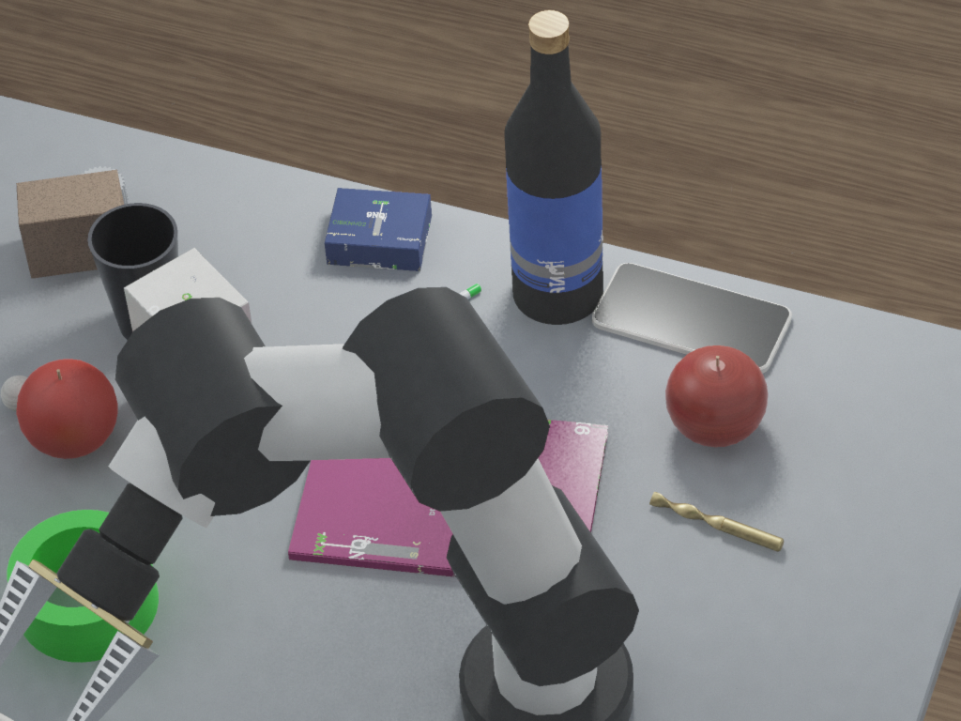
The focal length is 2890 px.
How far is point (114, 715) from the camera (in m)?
2.156
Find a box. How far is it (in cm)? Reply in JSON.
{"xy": [378, 229], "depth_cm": 243.1}
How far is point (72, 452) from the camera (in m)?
2.287
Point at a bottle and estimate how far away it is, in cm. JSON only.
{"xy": [554, 186], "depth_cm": 226.6}
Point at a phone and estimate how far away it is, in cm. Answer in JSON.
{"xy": [689, 314], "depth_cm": 238.0}
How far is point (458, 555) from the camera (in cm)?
203.8
